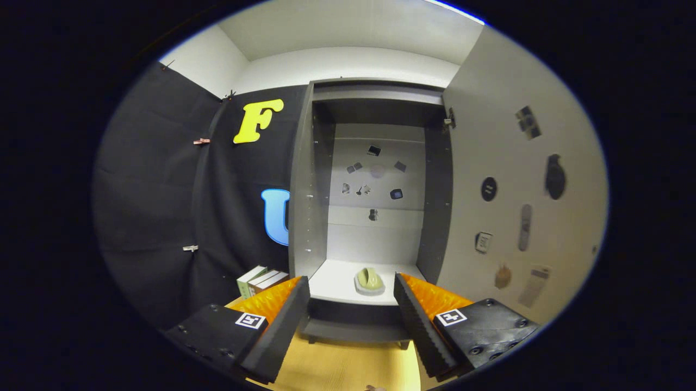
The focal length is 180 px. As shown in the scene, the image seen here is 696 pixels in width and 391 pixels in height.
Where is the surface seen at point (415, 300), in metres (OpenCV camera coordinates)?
(0.042, 0.074, 0.095)

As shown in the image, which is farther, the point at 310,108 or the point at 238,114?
the point at 238,114

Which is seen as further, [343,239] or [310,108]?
[343,239]

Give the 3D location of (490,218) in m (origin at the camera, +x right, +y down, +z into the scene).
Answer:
(0.219, 0.029, 0.219)

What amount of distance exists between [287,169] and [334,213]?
0.30 m

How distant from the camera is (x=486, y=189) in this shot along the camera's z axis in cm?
23.5

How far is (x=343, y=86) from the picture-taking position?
39.5cm

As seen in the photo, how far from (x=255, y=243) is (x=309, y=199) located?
501 mm

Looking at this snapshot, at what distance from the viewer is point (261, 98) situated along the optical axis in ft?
2.43

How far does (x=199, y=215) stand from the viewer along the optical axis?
68.3 cm

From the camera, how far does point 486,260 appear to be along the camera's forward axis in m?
0.21

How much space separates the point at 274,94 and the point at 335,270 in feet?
3.35

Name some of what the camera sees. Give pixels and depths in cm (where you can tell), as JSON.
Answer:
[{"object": "tall grey open-fronted cabinet", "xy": [302, 179], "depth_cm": 39.3}, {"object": "light grey cabinet door", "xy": [511, 179]}]

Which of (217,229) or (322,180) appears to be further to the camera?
(217,229)

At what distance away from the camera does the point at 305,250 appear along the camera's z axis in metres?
0.42

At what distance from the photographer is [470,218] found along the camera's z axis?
28.5 centimetres

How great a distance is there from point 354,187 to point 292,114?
1.677ft

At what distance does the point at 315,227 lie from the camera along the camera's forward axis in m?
0.50
